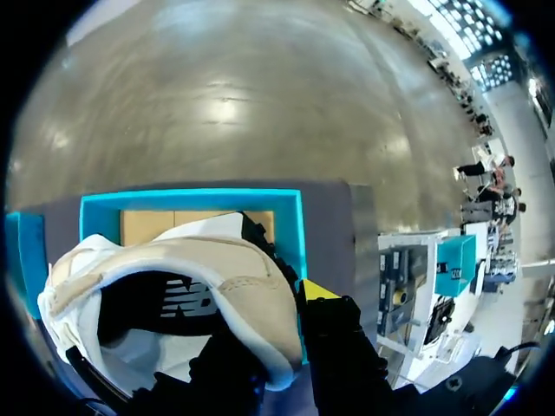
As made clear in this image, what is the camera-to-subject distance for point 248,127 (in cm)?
122.0

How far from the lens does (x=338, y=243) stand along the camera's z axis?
441 millimetres

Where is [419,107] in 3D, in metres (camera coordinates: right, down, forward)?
(2.456, -2.014, 2.368)

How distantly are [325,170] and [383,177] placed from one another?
706 mm

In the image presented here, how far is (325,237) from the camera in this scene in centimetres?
43.0

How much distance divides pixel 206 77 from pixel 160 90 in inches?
16.69

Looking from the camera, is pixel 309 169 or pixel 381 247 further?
pixel 309 169

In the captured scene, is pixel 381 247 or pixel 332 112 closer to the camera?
pixel 381 247

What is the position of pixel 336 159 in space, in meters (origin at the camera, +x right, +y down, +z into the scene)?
(0.395, -0.454, 1.451)

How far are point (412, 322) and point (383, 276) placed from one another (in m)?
0.636

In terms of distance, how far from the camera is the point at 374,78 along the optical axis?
194.8cm

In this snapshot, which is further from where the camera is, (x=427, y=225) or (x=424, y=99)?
(x=424, y=99)

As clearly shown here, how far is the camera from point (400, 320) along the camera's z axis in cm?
103.5

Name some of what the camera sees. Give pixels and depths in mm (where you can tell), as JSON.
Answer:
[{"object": "shoe", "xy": [174, 277]}, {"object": "shoebox", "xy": [299, 225], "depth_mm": 262}]

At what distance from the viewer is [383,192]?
1.611 m

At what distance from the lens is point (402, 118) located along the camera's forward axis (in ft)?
6.597

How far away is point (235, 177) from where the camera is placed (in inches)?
45.46

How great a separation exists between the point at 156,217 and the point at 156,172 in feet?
3.107
